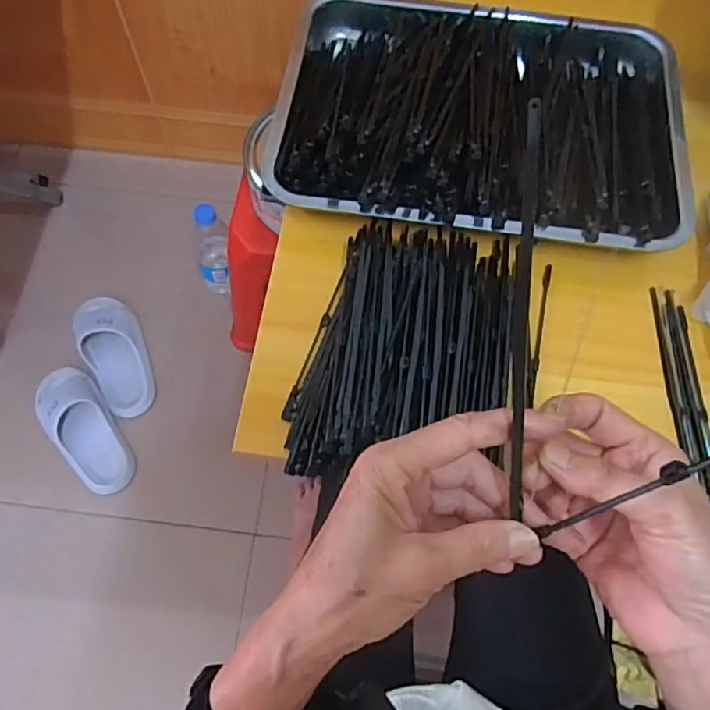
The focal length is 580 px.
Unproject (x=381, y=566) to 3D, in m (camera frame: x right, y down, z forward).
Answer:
(0.010, 0.085, 0.232)

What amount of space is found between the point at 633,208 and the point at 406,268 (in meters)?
0.19

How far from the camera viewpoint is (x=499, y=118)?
48.6 centimetres

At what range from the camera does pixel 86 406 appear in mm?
896

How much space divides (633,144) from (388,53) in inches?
8.94

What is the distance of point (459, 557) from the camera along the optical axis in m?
0.24

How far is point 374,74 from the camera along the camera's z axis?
1.636 ft

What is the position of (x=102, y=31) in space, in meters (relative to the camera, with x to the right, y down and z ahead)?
(-0.398, -0.510, 0.896)

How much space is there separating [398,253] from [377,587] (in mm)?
285

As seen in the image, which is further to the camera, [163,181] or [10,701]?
[163,181]

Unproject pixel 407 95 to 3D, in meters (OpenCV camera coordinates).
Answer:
(0.044, -0.218, 0.486)

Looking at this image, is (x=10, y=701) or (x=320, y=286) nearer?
(x=320, y=286)

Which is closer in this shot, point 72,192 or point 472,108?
point 472,108

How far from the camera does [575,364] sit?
17.44 inches

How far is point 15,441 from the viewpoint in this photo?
0.97 m

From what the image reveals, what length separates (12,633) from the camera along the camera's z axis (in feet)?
2.68

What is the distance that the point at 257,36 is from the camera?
86.7 centimetres

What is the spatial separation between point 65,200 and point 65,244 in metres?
0.09

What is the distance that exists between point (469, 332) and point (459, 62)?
0.25m

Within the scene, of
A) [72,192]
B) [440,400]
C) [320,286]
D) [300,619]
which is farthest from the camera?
[72,192]

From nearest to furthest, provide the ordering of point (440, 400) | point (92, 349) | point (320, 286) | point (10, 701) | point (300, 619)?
point (300, 619) < point (440, 400) < point (320, 286) < point (10, 701) < point (92, 349)

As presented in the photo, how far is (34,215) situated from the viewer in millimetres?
1078

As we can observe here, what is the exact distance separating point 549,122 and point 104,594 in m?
0.85
